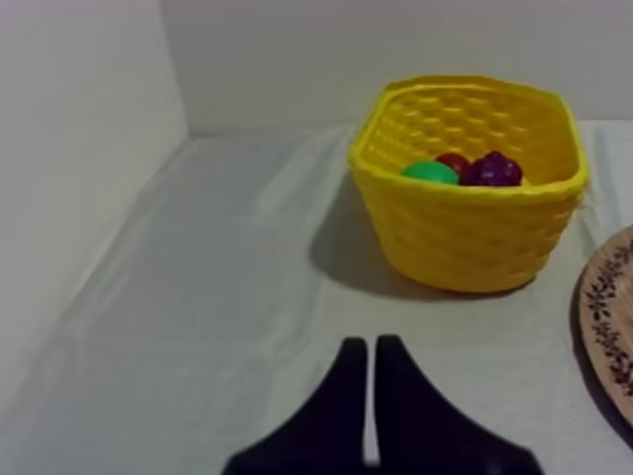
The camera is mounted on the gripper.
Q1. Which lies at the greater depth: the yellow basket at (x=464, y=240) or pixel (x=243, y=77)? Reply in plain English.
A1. Probably pixel (x=243, y=77).

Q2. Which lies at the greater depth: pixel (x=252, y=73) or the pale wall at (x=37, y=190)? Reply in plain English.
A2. Probably pixel (x=252, y=73).

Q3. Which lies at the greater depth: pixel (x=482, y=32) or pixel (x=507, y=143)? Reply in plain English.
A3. Probably pixel (x=482, y=32).

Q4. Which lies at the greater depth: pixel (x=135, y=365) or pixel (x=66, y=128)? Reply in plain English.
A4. Probably pixel (x=66, y=128).

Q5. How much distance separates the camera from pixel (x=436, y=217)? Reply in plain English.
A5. I'd estimate 35.9 cm.

